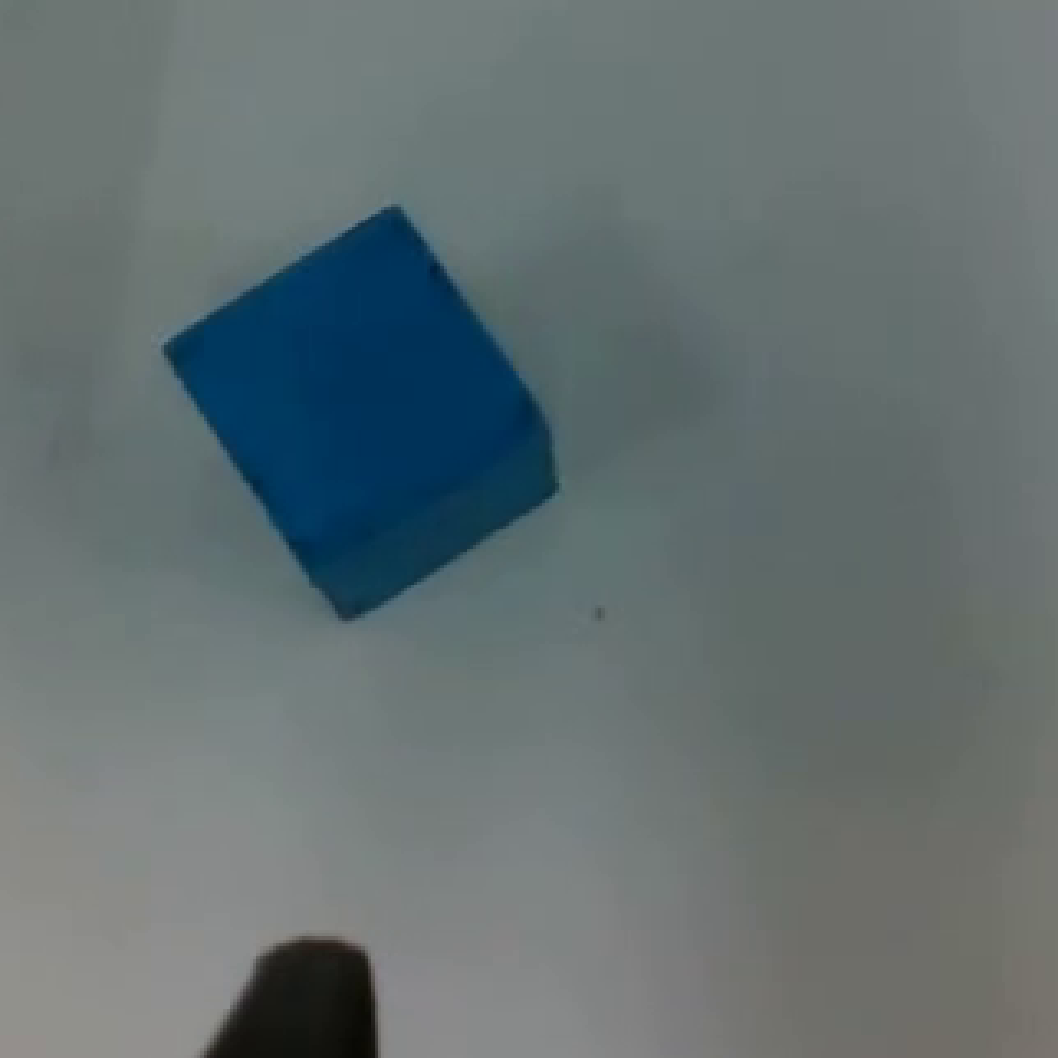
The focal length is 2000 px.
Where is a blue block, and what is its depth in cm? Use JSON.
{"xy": [363, 405], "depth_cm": 33.9}
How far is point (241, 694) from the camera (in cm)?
38.0
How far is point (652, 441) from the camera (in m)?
0.38
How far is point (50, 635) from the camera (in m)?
0.39
